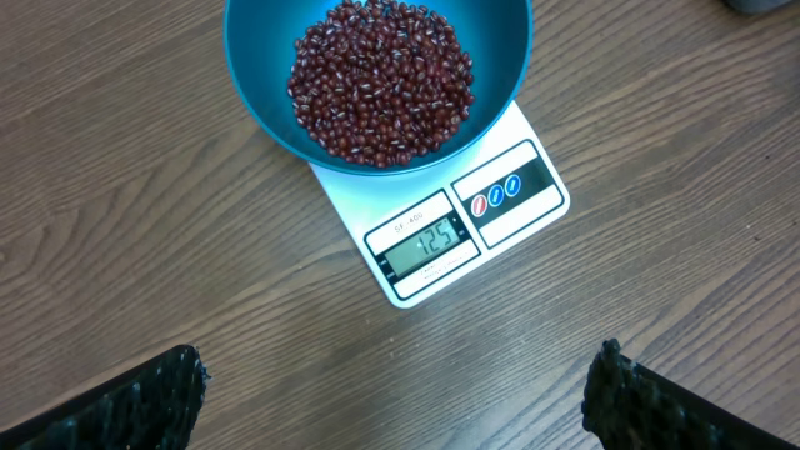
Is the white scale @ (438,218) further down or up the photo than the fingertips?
In the photo, the white scale @ (438,218) appears further up.
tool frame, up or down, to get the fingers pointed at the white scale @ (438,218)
Shift down.
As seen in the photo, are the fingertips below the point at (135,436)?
No.
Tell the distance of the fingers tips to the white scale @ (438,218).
I'd put it at 20.3cm.
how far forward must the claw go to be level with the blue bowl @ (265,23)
Approx. 20.5cm.
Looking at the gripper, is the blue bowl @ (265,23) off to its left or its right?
That's left.
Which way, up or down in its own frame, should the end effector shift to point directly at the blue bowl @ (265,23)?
The gripper should go up.
